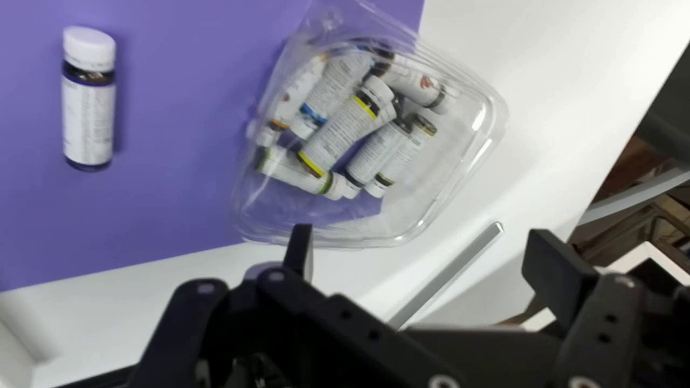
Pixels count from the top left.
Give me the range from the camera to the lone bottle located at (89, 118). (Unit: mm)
218 mm
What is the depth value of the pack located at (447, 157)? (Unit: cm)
39.2 cm
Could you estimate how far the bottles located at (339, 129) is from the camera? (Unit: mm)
266 mm
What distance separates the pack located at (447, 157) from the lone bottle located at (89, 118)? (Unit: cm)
29.8 cm
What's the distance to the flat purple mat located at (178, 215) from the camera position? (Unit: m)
0.316 m
